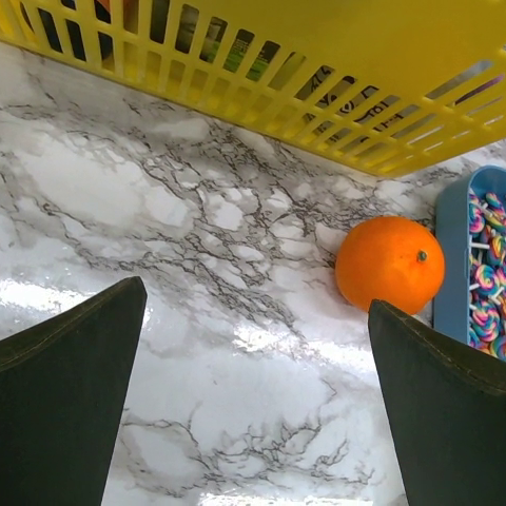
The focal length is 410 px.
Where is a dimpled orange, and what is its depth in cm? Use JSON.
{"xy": [390, 263], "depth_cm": 27.0}
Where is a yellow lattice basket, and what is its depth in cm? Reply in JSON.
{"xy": [351, 63], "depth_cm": 22.0}
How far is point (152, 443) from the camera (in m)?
0.260
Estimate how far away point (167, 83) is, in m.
0.279
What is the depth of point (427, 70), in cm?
21.3
